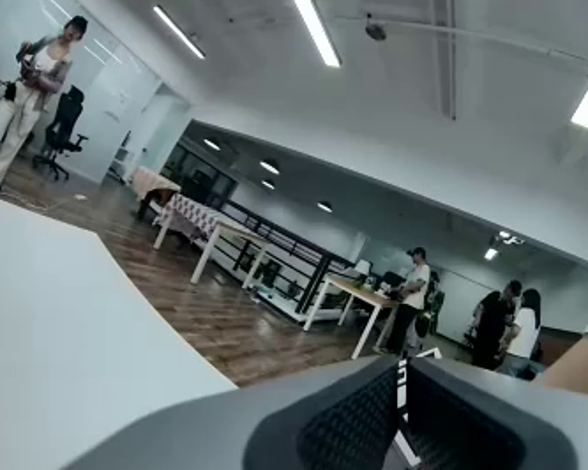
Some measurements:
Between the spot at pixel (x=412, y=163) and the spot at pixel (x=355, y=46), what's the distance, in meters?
1.65

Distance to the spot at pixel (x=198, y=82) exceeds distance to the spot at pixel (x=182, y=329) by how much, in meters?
3.32

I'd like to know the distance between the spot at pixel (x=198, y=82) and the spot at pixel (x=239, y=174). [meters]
2.06

